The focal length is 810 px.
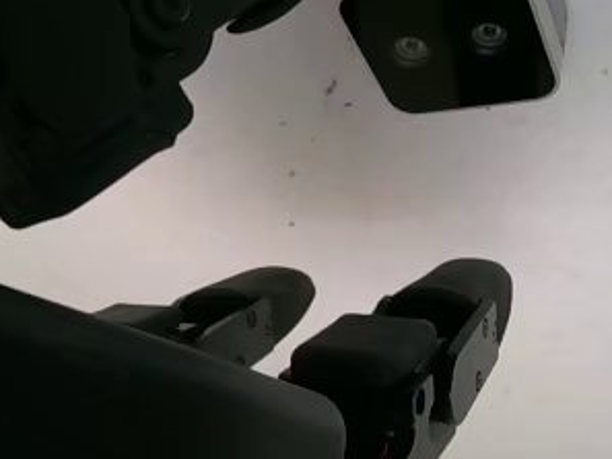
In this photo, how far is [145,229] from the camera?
0.340 meters

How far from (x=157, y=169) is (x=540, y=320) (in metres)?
0.158

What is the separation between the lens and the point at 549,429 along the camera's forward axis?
0.391m

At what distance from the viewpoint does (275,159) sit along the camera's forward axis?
0.908 feet

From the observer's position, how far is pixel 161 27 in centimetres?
9.0

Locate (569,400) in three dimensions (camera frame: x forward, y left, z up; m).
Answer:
(0.363, -0.116, -0.075)

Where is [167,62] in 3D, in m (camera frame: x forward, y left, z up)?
(0.092, 0.016, 0.019)

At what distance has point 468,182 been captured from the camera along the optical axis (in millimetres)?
260

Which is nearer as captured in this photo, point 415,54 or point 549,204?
point 415,54

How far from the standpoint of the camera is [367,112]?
0.807ft

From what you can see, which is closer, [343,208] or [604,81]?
[604,81]

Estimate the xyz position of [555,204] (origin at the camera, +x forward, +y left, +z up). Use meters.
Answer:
(0.260, -0.079, 0.008)

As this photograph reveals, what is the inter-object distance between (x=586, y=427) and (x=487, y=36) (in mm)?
255

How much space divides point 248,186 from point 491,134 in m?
0.094

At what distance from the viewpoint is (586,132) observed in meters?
0.229

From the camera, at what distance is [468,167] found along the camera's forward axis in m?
0.254

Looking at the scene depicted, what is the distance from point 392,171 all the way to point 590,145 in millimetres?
63

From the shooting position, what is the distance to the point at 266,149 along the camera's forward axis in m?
0.274

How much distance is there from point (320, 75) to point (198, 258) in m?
0.134
